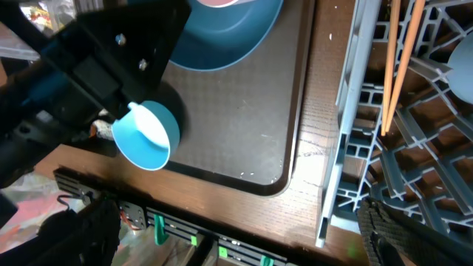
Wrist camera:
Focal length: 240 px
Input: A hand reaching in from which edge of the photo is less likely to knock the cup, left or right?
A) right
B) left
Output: A) right
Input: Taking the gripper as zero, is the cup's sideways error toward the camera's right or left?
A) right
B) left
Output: B) left
